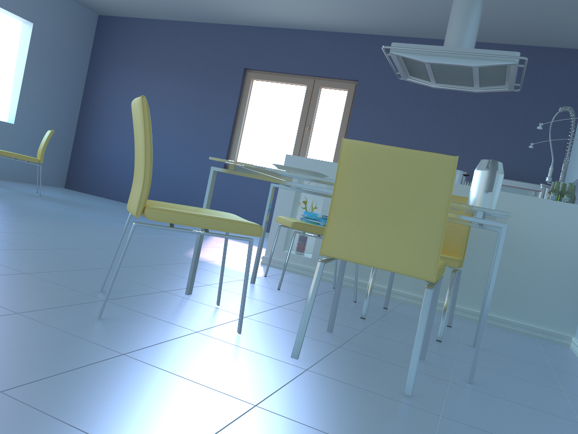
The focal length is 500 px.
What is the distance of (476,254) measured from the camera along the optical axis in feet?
9.97

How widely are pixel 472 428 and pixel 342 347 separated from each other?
59 cm

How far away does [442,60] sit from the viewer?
3189 mm

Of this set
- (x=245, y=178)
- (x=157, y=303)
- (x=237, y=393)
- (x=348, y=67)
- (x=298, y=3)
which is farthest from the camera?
(x=245, y=178)

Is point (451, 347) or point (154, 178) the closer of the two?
point (451, 347)

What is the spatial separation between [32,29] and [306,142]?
3.69 m

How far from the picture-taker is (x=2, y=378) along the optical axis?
102cm

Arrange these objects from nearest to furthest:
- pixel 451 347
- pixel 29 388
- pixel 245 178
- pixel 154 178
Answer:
1. pixel 29 388
2. pixel 451 347
3. pixel 245 178
4. pixel 154 178

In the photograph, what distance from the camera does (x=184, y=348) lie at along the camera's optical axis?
4.72ft

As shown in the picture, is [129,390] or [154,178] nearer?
[129,390]

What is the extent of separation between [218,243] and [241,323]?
2626mm

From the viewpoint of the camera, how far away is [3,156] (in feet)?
17.2

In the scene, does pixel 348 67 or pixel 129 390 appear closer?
pixel 129 390

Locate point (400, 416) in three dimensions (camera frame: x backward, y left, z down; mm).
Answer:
(-1272, -283, 507)

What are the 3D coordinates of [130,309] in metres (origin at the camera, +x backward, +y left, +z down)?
(-1.72, 0.54, 0.32)

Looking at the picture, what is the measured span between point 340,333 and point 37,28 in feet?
20.0

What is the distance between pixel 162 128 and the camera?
659cm

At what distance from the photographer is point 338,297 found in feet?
6.41

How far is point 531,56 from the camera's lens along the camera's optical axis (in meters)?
4.99

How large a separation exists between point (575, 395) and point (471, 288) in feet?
4.03

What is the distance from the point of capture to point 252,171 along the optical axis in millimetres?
2237

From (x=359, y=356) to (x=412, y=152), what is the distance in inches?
29.2

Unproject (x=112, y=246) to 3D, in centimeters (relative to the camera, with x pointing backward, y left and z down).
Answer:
(-298, 105, 17)
